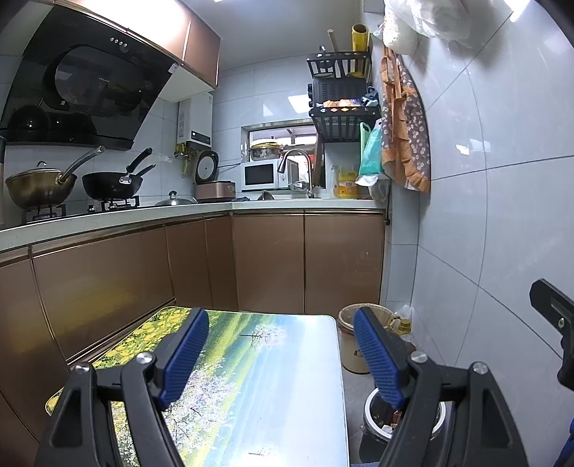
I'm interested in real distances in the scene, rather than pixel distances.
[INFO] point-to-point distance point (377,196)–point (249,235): 0.8 m.
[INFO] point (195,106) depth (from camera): 1.6 m.
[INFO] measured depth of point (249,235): 1.4 m.
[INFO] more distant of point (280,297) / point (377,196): Point (280,297).
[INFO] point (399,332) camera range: 0.8 m.
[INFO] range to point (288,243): 1.4 m.
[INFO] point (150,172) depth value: 1.4 m.
